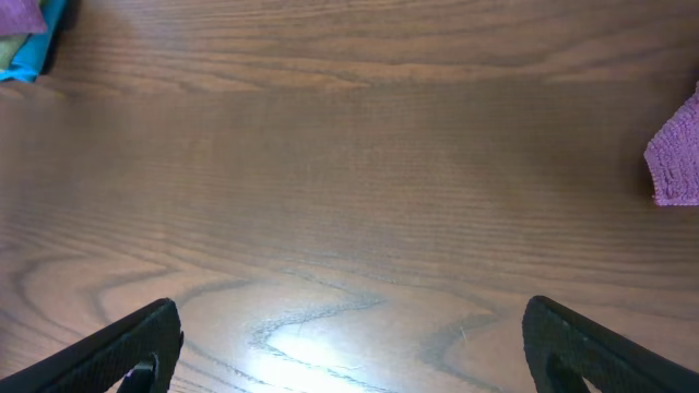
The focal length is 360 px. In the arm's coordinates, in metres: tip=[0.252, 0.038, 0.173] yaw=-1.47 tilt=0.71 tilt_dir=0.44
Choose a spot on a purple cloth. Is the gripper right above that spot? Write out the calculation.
Purple cloth: pixel (671, 154)
Where the gripper would land: (413, 295)
Error right in the picture ~ 0.173 m
Error up in the picture ~ 0.092 m
Picture right, in the arm's axes = (cos(yaw), sin(yaw)) = (cos(-1.47), sin(-1.47)) = (0.101, -0.995)
Picture up, in the arm's axes = (-sin(yaw), cos(yaw)) = (0.995, 0.101)
Move = error right * picture right + error up * picture up = 0.173 * (0.101, -0.995) + 0.092 * (0.995, 0.101) = (0.109, -0.163) m
Target = tip + move = (0.252, 0.038) + (0.109, -0.163) = (0.361, -0.125) m
Distance to move = sqrt(0.109**2 + (-0.163)**2) = 0.196 m
Lined up (within 0.02 m)? 0.196 >= 0.02, so no
